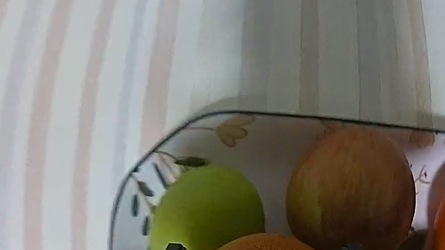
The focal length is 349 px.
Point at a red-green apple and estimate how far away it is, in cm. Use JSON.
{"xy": [351, 192], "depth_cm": 14.4}
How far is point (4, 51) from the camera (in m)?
0.196
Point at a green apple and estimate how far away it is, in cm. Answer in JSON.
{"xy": [209, 208], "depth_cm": 14.7}
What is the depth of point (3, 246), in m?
0.186
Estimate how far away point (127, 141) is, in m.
0.202
